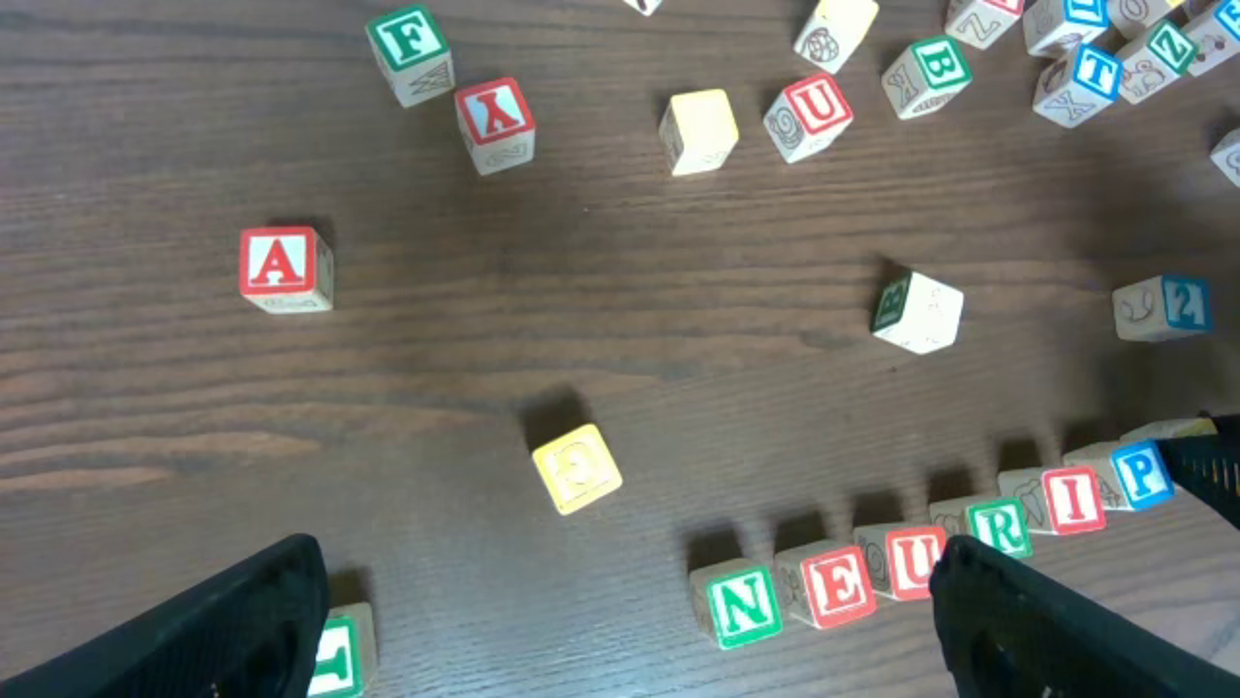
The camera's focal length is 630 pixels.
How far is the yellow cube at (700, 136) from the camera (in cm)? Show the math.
Real span ≈ 3.9 cm
Opposite edges: (688, 94), (709, 169)
Span in pixels = √((709 - 688)² + (169 - 94)²) = 78 px
Depth = focal length · real span / span in pixels = 630 · 3.9 / 78 = 31.5 cm
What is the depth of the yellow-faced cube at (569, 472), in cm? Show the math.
Real span ≈ 3.1 cm
Opposite edges: (545, 485), (609, 453)
Span in pixels = √((609 - 545)² + (485 - 453)²) = 72 px
Depth = focal length · real span / span in pixels = 630 · 3.1 / 72 = 27.1 cm
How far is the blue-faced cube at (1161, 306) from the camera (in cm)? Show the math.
Real span ≈ 3.5 cm
Opposite edges: (1158, 278), (1166, 340)
Span in pixels = √((1166 - 1158)² + (340 - 278)²) = 63 px
Depth = focal length · real span / span in pixels = 630 · 3.5 / 63 = 35.0 cm
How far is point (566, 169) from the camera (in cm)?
33.1
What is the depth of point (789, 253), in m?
0.343
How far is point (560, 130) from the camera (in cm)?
33.5
